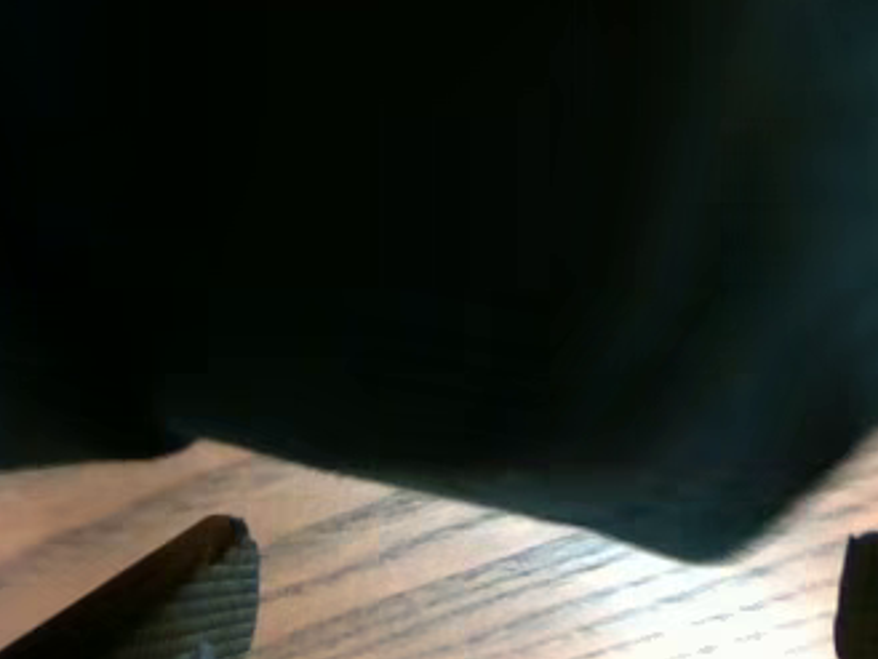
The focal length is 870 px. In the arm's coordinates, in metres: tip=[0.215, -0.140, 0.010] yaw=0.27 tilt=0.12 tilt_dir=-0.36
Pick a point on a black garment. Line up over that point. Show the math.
Black garment: at (302, 118)
Going straight down, the gripper lands at: (529, 415)
Offset right in the picture ≈ -0.024 m
Offset up in the picture ≈ 0.043 m
Picture right, in the arm's axes = (cos(yaw), sin(yaw)) = (cos(0.27), sin(0.27)) = (0.964, 0.267)
Picture up, in the arm's axes = (-sin(yaw), cos(yaw)) = (-0.267, 0.964)
Move = offset right × picture right + offset up × picture up = -0.024 × (0.964, 0.267) + 0.043 × (-0.267, 0.964) = (-0.035, 0.035) m
New position = tip + move = (0.215, -0.140) + (-0.035, 0.035) = (0.180, -0.105) m
Distance to move = √((-0.035)² + 0.035²) = 0.049 m
Lined up before the move (within 0.02 m)? 0.049 ≥ 0.02, so no
